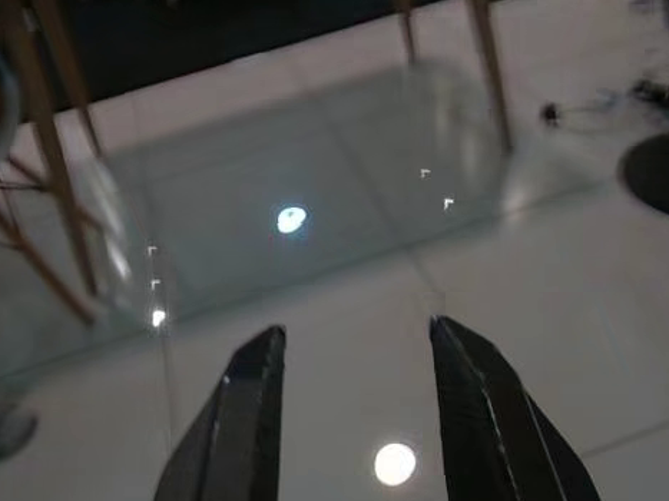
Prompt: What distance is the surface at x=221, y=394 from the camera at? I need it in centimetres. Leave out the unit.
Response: 8.5

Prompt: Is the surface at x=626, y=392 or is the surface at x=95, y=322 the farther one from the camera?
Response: surface at x=95, y=322

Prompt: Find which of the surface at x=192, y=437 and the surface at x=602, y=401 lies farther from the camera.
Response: surface at x=602, y=401

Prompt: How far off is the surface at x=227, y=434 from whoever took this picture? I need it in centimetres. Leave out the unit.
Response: 7.7

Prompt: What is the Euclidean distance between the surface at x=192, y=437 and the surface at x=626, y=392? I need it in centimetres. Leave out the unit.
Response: 95.7

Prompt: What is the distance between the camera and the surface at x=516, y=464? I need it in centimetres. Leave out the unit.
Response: 7.3

